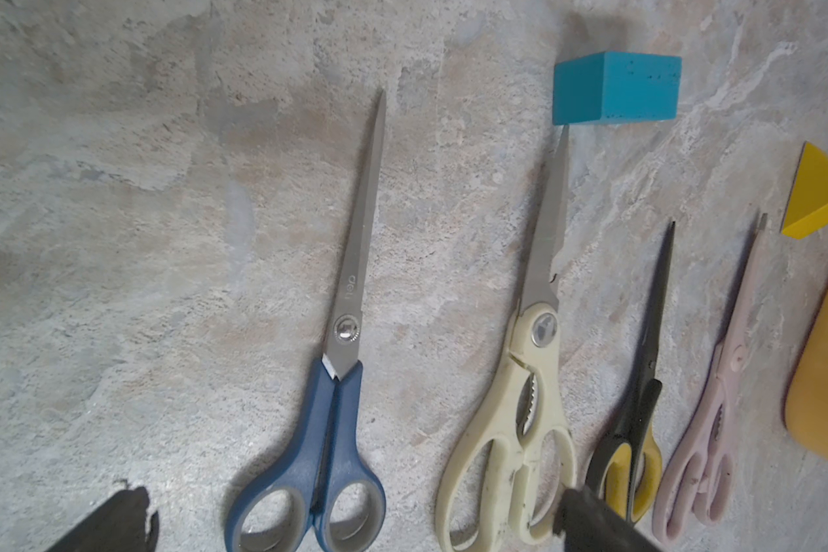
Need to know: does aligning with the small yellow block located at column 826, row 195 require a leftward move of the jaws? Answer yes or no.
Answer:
No.
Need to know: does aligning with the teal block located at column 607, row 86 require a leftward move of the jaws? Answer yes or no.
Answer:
No.
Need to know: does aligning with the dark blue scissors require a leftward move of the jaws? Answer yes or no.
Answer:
Yes.
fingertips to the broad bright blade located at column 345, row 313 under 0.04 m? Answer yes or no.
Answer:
No.
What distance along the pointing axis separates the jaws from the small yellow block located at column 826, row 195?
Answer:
Approximately 0.208 m.
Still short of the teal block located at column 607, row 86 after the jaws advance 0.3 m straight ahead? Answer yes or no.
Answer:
No.
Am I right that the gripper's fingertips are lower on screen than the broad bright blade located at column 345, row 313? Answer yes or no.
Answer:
Yes.
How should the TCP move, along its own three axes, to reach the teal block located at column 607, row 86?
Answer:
Right: 0.100 m, up: 0.066 m, forward: 0.123 m.
